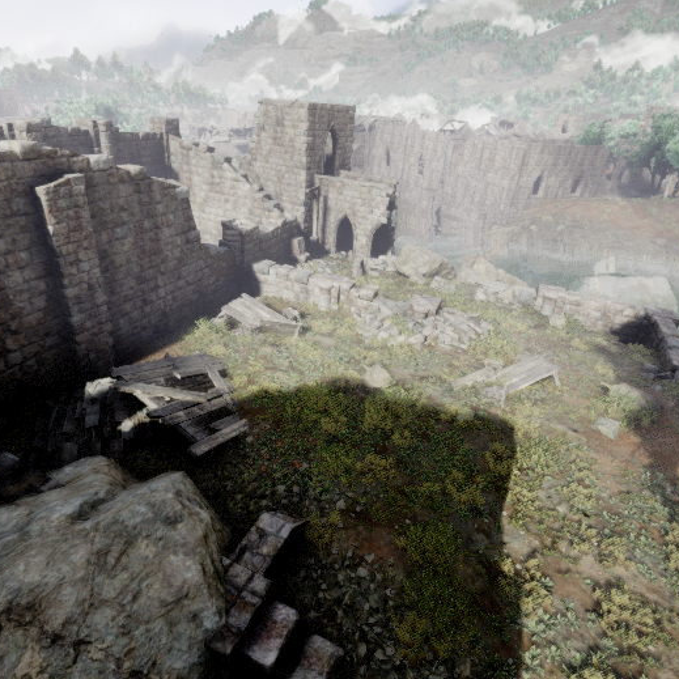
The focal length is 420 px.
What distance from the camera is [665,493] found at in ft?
34.6

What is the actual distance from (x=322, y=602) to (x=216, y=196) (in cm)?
2422

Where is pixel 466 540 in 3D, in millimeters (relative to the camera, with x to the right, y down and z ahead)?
(2748, 4328, 9386)

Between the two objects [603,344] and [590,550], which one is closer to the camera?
[590,550]

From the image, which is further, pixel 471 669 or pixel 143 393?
pixel 143 393

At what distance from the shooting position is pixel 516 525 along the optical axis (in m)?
9.69

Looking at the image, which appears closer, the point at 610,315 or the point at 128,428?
the point at 128,428

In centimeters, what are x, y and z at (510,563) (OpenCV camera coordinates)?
(346, 449, 879)

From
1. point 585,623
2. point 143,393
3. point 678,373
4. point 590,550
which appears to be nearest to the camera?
point 585,623

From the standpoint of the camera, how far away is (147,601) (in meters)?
6.77

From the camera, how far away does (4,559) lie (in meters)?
7.13

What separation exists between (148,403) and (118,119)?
85514 millimetres

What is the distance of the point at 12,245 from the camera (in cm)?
1143

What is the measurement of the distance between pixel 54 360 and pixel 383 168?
60710 mm

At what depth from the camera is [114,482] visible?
9.24 m

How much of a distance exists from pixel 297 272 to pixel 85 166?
10.0 metres

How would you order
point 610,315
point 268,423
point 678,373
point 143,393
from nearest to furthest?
point 143,393
point 268,423
point 678,373
point 610,315

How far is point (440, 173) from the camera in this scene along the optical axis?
5435cm

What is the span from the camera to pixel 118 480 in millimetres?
9406

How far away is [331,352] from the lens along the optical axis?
54.7 ft

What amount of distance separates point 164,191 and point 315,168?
50.7 feet

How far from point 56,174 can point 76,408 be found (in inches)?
269

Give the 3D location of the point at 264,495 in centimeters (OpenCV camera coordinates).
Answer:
(-181, 373, 1040)
